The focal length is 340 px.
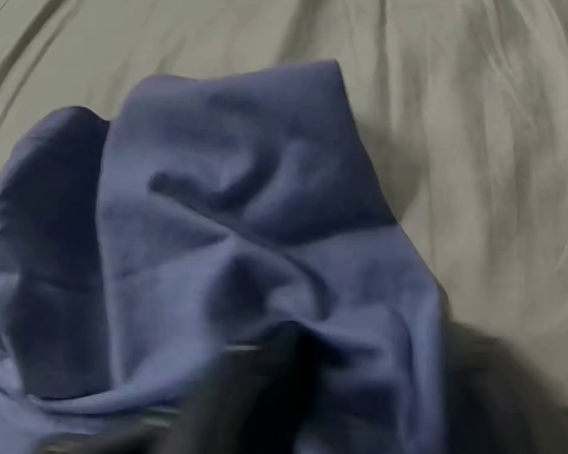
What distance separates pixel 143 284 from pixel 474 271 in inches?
4.79

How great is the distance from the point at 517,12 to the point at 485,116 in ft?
0.302

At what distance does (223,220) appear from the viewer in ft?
0.405

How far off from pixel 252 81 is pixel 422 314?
0.099m

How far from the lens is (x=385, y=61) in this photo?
0.461ft

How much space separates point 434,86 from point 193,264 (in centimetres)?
12.3

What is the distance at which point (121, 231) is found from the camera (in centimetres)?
13.0

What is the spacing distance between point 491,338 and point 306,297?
0.064 meters

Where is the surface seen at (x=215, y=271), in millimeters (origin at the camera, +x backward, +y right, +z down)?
(-113, -23, 15)

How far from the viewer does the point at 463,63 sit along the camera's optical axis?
5.22 inches

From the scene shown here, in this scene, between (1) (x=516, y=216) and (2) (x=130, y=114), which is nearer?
(1) (x=516, y=216)

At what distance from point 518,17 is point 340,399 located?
0.694ft

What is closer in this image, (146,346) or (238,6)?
(146,346)

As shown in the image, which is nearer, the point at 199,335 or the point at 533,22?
the point at 199,335

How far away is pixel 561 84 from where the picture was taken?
0.119 meters

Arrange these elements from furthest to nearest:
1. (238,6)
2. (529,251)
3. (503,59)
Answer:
(238,6) > (503,59) > (529,251)

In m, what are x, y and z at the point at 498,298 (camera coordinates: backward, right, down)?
(-0.101, 0.072, 0.027)

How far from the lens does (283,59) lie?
15.1 centimetres

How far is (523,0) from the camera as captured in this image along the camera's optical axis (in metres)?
0.140

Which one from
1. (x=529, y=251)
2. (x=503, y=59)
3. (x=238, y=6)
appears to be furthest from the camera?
(x=238, y=6)

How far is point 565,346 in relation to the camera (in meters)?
0.089

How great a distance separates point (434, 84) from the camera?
13.2 centimetres

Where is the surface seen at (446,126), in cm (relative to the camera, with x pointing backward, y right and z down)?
(-12.4, 6.6, -4.1)
